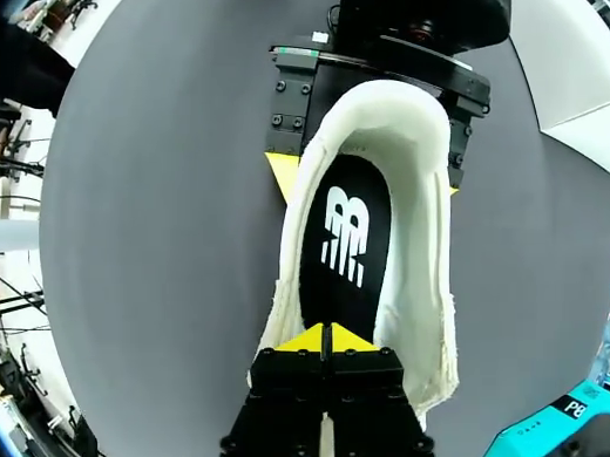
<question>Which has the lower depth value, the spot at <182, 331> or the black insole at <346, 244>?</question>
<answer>That's the black insole at <346, 244>.</answer>
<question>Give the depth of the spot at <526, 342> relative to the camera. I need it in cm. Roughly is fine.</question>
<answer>The spot at <526, 342> sits about 17 centimetres away.</answer>
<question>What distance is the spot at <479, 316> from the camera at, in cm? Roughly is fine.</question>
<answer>17 centimetres from the camera.</answer>
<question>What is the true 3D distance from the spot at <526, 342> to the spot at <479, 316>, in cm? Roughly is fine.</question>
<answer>About 10 centimetres, straight-line.</answer>
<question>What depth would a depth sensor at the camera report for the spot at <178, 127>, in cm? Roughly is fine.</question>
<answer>It's roughly 19 centimetres from the lens.</answer>
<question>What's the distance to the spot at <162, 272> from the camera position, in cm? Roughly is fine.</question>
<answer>Somewhere near 19 centimetres.</answer>
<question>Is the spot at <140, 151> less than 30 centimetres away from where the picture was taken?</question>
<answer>yes</answer>
